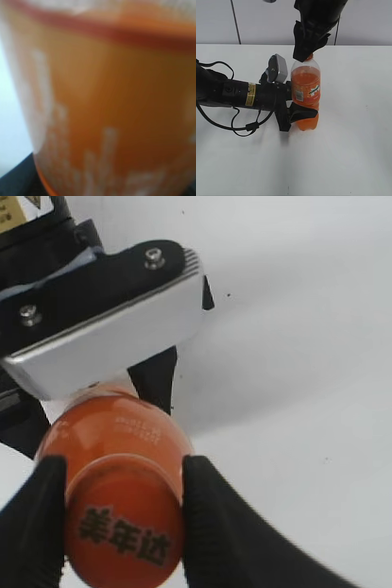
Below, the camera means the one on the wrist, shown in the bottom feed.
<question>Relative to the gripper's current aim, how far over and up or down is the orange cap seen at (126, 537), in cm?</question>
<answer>Correction is 0.0 cm left and 0.9 cm down.</answer>
